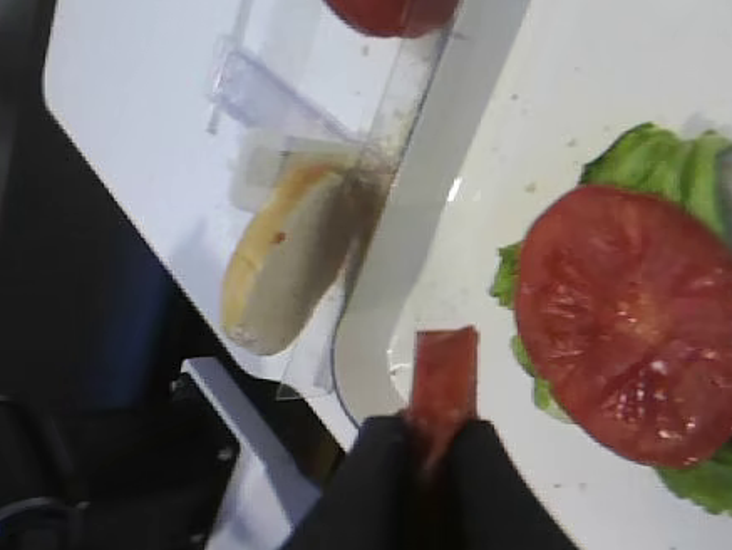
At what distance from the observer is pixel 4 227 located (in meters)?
0.835

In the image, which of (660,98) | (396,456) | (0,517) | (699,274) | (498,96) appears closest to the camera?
(396,456)

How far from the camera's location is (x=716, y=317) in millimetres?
207

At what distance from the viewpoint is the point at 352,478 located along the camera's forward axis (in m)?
0.098

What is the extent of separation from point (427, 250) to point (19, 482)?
0.265 m

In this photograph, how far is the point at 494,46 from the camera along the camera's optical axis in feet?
1.002

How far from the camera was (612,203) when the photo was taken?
0.227m

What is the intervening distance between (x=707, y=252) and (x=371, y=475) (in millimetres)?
148

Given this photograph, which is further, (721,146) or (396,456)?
(721,146)

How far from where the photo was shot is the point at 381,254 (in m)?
0.338

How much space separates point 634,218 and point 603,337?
3.4 centimetres

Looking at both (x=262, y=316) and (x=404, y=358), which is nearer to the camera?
(x=262, y=316)

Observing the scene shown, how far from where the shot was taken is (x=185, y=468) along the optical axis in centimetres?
51.7

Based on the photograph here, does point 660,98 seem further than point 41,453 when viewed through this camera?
No

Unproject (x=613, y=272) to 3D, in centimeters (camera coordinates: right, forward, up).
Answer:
(7.0, 22.5, 0.1)

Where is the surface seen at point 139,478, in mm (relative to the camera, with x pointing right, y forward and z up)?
(-133, 502, -120)

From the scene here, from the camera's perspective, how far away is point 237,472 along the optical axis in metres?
0.522

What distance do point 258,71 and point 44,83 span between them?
1.131ft

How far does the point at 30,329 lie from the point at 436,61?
27.34 inches

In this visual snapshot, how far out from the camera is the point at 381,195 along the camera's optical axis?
1.132 ft

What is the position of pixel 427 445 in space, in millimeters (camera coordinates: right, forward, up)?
(8, 109, -23)

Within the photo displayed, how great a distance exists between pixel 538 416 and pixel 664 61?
0.433 feet

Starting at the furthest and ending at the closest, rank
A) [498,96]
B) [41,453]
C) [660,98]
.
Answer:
[41,453]
[498,96]
[660,98]
